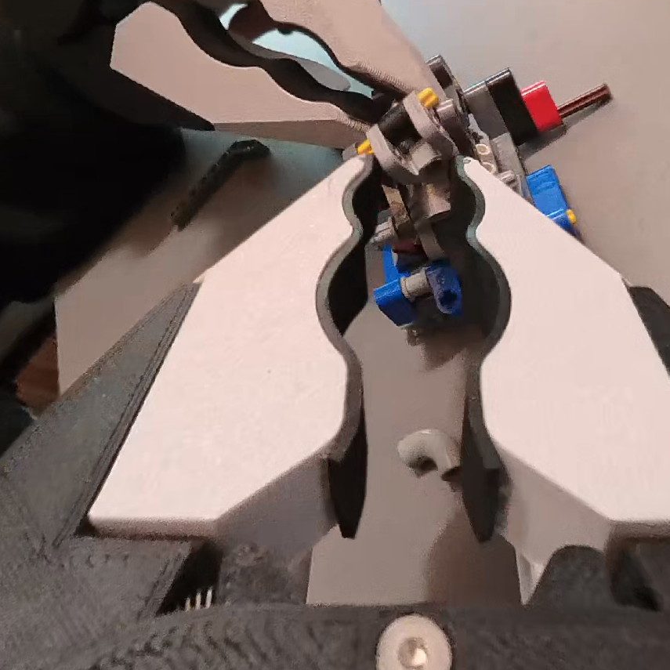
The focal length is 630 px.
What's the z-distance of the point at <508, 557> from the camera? It's 15.3 cm away.
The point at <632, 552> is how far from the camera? Estimated at 6.3 cm.
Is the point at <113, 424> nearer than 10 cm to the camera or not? Yes.
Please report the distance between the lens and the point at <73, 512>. About 7.2 cm from the camera.
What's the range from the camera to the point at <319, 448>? I'd say 7.4 cm.
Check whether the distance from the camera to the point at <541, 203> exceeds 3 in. Yes.
